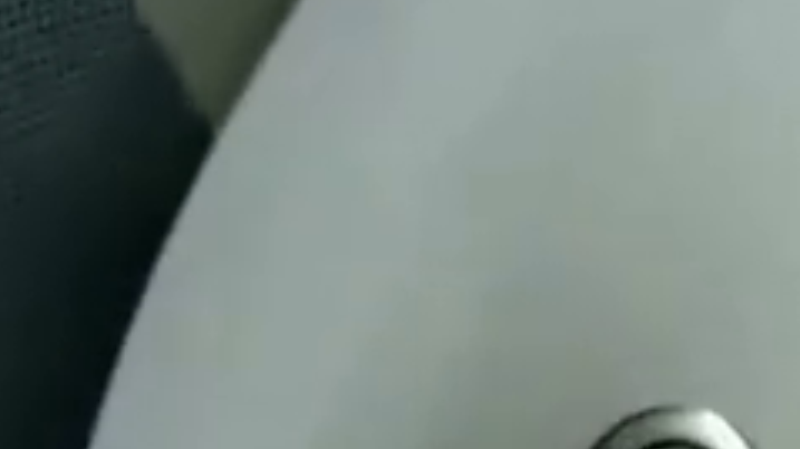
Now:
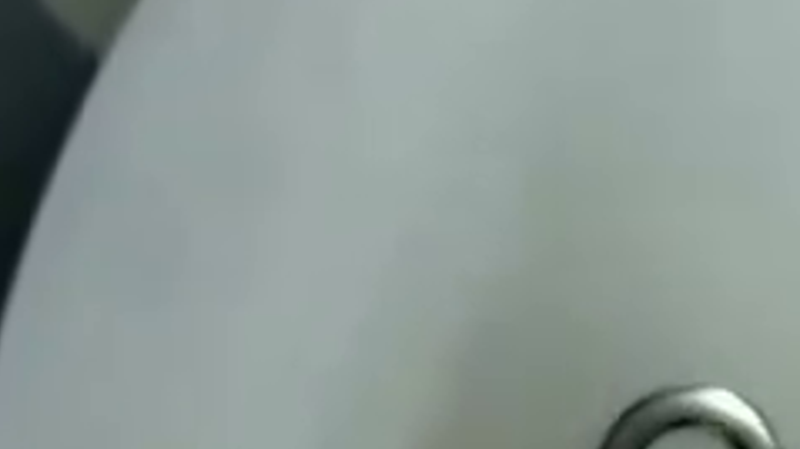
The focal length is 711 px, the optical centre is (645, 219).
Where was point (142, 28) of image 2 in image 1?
[327, 2]
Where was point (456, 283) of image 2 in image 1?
[745, 263]
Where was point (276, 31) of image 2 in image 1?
[505, 15]
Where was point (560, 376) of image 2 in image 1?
out of view
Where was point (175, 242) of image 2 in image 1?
[398, 223]
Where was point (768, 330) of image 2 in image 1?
out of view
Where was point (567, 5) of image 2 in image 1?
out of view
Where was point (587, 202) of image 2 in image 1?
out of view
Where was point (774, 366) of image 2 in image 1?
out of view
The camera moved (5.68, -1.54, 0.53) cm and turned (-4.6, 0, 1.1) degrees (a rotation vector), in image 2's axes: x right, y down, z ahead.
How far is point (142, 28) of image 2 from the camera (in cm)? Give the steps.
Same point in image 1: (327, 2)
Lens distortion: too large to triangulate
Depth by eye ≈ 15.9 cm
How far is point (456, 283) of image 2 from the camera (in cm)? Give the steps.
Same point in image 1: (745, 263)
Lens distortion: small
With the camera's turn undone = (745, 263) rotated by (4.6, 0, -1.1) degrees = (745, 204)
Parallax in x = 745 − 456 = 289 px
Pixels from centre = 745 − 645 = 100 px
Depth = (focal length × move right − pixels from centre × move ahead) ÷ parallax = (711 × 5.68 − 100 × 0.53) ÷ 289 = (4038.48 − 53) ÷ 289 = 3985.48 ÷ 289 = 13.8 cm
